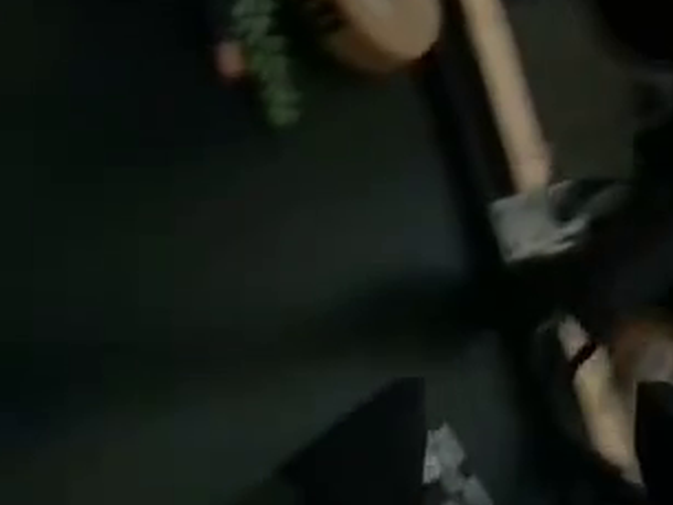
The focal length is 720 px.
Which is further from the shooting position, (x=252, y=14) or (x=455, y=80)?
(x=455, y=80)

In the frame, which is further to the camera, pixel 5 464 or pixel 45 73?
pixel 45 73

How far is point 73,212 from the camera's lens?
0.323 meters

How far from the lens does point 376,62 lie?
49.5 cm

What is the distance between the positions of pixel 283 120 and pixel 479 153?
222 millimetres

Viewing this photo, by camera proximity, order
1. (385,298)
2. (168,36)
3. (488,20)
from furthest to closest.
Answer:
1. (488,20)
2. (385,298)
3. (168,36)

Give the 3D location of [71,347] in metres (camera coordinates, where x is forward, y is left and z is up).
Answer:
(0.307, 0.104, -0.039)

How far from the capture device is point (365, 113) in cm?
50.3

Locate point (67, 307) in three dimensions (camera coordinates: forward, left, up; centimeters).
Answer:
(31.0, 10.6, -2.3)

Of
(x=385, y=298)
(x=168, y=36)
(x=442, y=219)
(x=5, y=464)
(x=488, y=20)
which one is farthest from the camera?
(x=488, y=20)

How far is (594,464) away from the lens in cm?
55.2

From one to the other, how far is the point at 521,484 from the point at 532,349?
0.111m

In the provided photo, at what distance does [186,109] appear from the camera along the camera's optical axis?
385 mm

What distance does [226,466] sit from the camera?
13.56 inches

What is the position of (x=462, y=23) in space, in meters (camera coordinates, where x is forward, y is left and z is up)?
(0.624, -0.111, 0.201)

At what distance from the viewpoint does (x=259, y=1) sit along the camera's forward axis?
409 millimetres

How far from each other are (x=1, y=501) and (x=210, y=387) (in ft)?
0.331

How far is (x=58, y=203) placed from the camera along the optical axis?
31.9 centimetres

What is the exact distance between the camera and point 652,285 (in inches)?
6.24

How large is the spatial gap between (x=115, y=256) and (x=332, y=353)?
13.8 centimetres

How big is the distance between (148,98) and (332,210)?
129 millimetres

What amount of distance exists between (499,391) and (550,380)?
0.197ft
